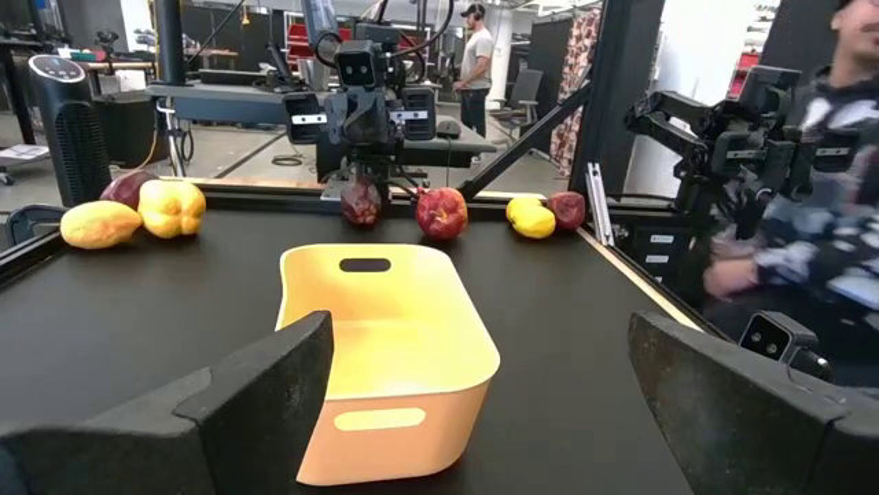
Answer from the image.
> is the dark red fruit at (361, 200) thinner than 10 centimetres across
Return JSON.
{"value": true}
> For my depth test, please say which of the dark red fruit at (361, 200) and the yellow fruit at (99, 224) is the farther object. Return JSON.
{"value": "dark red fruit"}
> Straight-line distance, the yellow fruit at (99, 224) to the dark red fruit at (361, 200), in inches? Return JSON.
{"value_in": 12.7}
